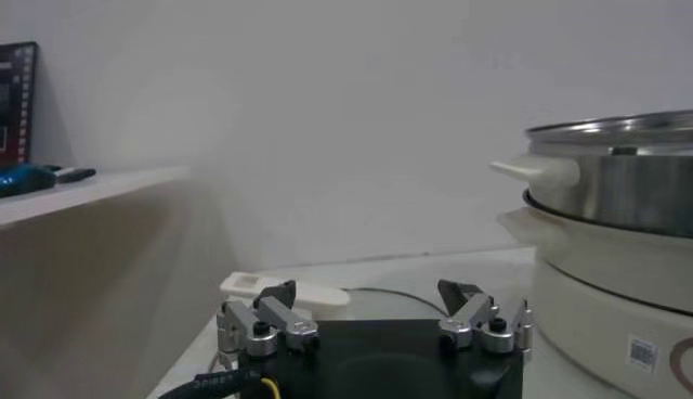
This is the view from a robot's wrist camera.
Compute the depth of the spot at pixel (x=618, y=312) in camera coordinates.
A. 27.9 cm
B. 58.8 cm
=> A
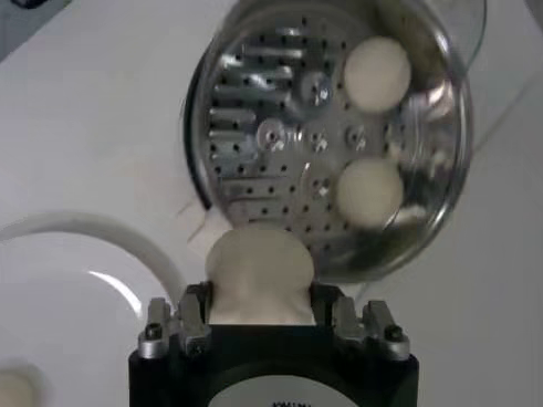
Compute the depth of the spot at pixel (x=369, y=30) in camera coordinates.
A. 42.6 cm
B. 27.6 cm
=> A
